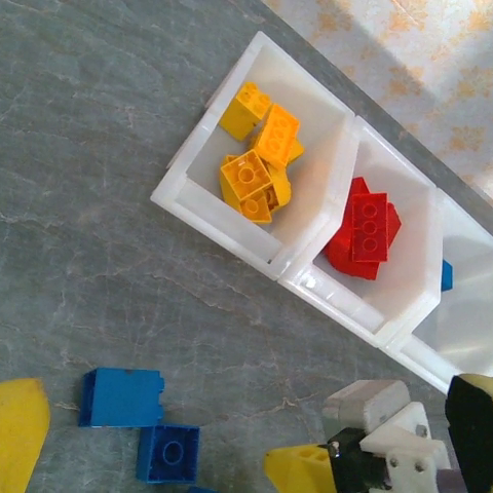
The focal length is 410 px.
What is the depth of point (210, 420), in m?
0.286
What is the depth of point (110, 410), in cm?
22.5
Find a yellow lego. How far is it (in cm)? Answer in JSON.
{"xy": [249, 107], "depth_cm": 36.8}
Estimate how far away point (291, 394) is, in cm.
33.0
